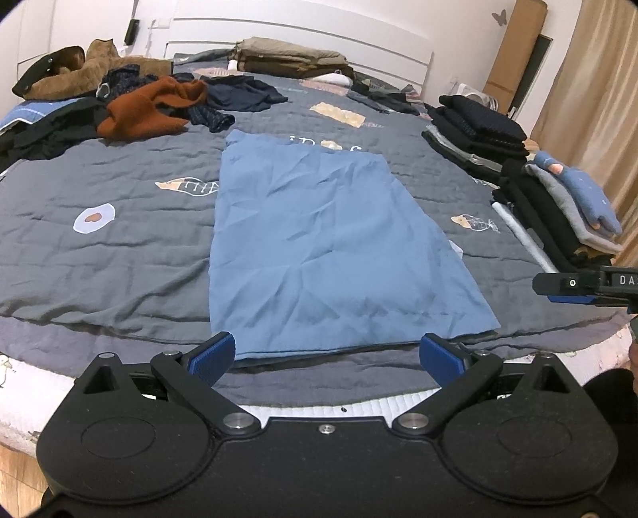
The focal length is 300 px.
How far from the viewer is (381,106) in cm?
127.1

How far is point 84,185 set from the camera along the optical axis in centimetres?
36.1

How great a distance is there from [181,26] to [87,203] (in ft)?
5.63

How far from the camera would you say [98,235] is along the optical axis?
0.983ft

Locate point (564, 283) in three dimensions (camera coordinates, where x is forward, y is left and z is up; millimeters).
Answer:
(179, -187, -16)

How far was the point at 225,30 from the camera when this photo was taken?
1.31 m

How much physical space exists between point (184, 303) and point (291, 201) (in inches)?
8.89

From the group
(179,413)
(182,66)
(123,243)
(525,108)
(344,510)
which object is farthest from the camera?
(525,108)

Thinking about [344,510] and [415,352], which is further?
[415,352]

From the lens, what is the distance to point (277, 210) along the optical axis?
1.351 feet

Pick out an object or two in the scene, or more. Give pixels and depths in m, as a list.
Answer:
- blue garment (331, 247): 0.377 m

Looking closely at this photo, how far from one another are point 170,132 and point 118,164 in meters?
0.17

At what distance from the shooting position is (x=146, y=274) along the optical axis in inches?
11.49

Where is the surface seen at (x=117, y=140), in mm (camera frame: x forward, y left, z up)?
(478, 446, 261)

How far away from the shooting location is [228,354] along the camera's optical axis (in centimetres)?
12.6

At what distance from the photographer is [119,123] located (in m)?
0.45
